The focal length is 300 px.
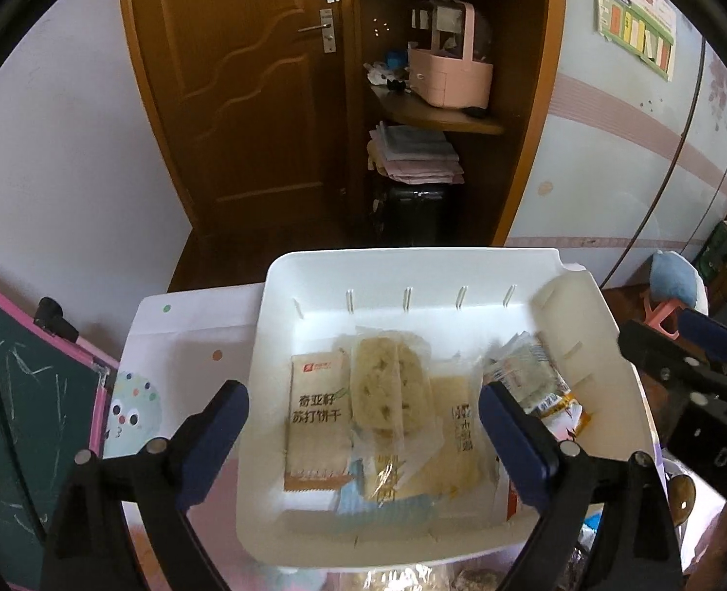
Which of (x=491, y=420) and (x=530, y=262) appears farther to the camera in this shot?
(x=530, y=262)

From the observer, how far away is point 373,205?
119.9 centimetres

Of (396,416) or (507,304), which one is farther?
(507,304)

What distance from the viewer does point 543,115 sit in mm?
500

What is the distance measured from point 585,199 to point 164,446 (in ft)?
3.491

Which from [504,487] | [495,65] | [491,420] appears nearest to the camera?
[491,420]

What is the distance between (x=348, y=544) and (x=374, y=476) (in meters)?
0.059

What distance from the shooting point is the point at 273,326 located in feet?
0.771

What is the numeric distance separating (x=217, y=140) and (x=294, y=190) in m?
0.442

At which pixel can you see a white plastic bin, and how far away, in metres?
(601, 313), 0.220 metres

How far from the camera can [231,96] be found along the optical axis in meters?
0.913

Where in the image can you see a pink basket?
[450,70]

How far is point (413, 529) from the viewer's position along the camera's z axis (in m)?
0.180

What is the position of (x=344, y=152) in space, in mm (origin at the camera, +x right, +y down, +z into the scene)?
(-81, -627, 1208)

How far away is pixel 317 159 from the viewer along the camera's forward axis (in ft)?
3.995

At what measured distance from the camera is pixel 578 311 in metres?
0.253

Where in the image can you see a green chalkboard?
(17, 386)

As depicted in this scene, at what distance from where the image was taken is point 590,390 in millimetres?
223

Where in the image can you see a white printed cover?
(187, 333)

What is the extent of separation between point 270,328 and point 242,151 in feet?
3.932

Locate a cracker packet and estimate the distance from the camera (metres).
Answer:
(318, 420), 0.231 metres

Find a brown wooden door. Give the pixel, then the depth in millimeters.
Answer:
[245, 94], 923 millimeters

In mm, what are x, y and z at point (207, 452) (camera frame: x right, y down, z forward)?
(-46, 47, 71)
